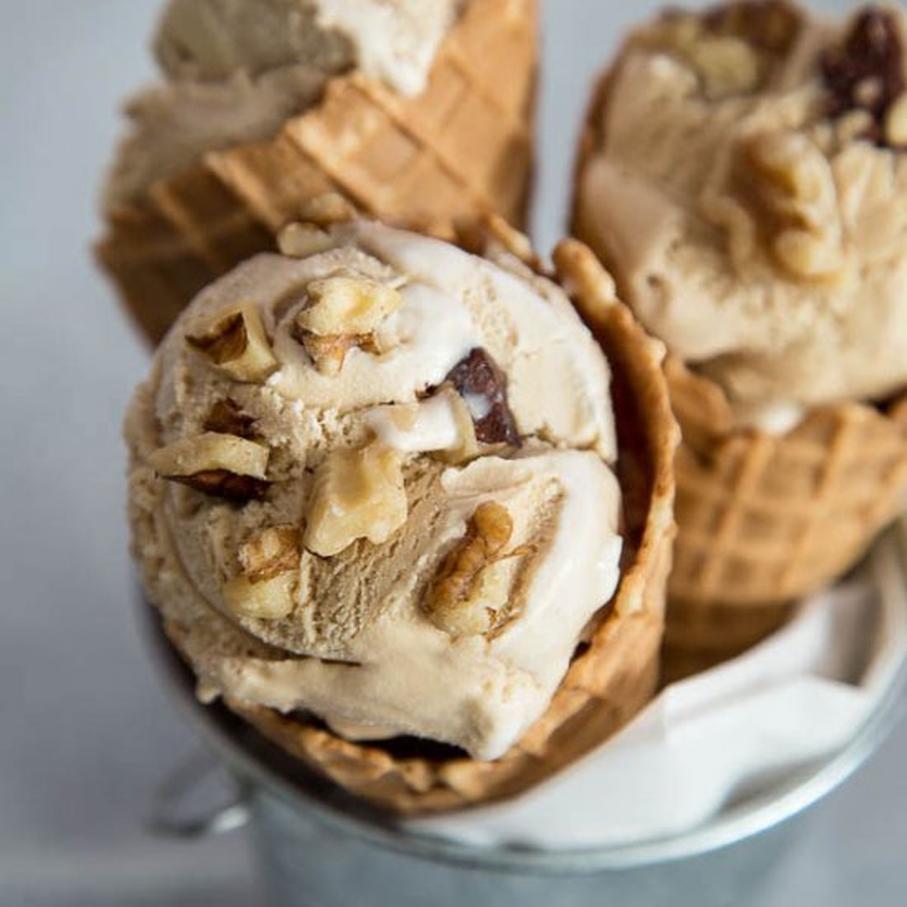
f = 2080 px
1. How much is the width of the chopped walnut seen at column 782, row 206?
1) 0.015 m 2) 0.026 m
1) 0.015 m
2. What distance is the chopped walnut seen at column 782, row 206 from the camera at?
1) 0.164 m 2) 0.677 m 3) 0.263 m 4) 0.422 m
3) 0.263 m
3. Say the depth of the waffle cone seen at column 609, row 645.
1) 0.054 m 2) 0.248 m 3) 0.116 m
2) 0.248 m
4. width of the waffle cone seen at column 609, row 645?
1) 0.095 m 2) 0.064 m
2) 0.064 m
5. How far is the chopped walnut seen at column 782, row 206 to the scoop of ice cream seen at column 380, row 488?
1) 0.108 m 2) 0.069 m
2) 0.069 m
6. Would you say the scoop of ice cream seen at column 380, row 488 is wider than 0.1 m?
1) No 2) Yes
1) No
